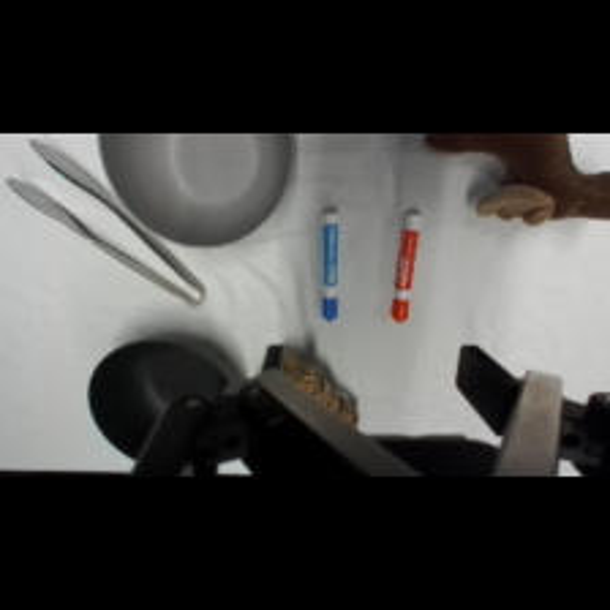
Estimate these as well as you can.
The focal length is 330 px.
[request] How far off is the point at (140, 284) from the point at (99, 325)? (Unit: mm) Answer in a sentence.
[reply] The Euclidean distance from the point at (99, 325) to the point at (140, 284) measures 83 mm.
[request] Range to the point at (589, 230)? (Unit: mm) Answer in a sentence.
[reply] As far as I can tell, the point at (589, 230) is 364 mm from the camera.
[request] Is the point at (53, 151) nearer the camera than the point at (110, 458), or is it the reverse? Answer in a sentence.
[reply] Of the point at (53, 151) and the point at (110, 458), the shallower in depth is the point at (53, 151).
